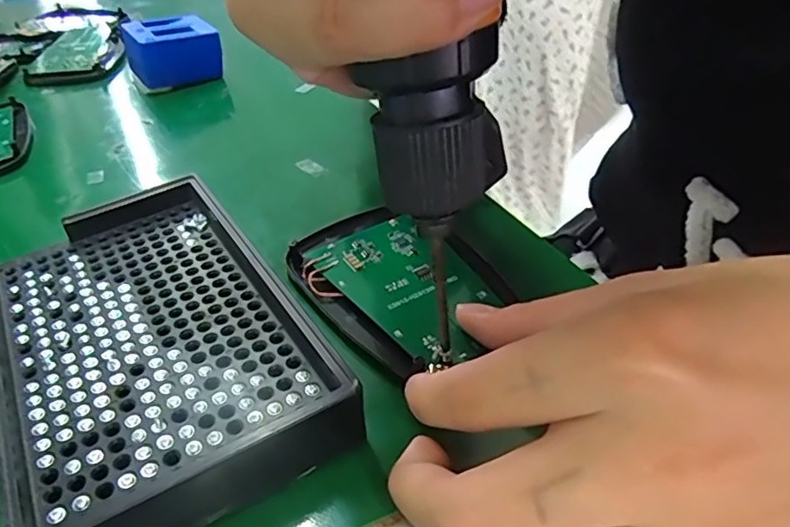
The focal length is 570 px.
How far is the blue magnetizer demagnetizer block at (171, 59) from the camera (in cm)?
37.7
